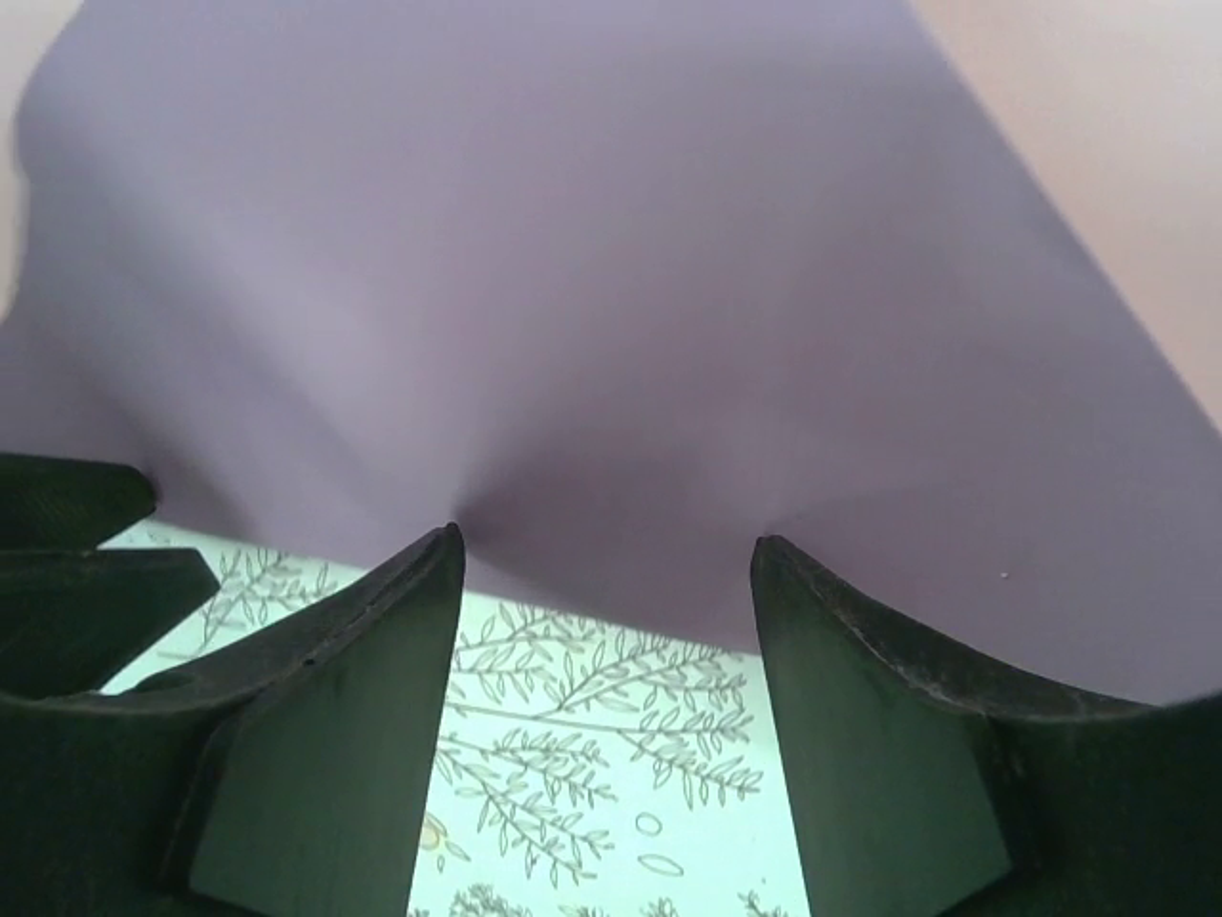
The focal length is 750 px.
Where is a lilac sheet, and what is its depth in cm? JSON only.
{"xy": [575, 251], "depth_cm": 16.9}
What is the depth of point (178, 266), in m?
0.19
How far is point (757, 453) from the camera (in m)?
0.17
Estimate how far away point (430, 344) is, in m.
0.18
